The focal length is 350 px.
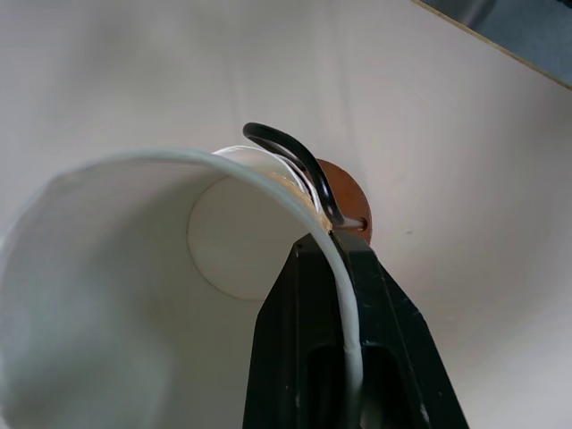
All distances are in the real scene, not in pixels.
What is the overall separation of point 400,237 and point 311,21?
0.603 ft

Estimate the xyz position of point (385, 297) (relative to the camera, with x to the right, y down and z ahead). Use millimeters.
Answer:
(18, 15, 64)

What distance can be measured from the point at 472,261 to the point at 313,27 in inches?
8.47

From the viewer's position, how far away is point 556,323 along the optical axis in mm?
234

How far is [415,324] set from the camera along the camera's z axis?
0.202 ft

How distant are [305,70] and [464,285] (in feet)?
0.663

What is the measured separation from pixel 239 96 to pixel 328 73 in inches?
2.94

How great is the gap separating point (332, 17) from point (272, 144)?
197 millimetres

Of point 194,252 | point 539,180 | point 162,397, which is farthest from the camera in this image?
point 539,180

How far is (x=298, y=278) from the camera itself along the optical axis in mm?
66

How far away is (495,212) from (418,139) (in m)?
0.073

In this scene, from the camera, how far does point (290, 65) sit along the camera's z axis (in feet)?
0.927

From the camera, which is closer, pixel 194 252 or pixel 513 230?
pixel 194 252

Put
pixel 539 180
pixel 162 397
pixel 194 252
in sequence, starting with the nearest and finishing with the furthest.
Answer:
pixel 162 397 → pixel 194 252 → pixel 539 180

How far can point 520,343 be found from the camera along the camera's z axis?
24.0 centimetres

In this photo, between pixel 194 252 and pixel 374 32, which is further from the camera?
pixel 374 32

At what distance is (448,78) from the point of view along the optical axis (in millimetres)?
252

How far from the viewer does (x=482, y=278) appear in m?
0.246

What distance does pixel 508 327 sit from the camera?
0.794 ft

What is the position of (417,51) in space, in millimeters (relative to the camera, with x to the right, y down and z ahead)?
(97, -122, 258)

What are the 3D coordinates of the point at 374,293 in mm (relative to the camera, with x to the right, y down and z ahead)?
(16, 14, 64)

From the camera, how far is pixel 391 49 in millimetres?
262

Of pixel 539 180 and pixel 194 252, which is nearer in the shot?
pixel 194 252
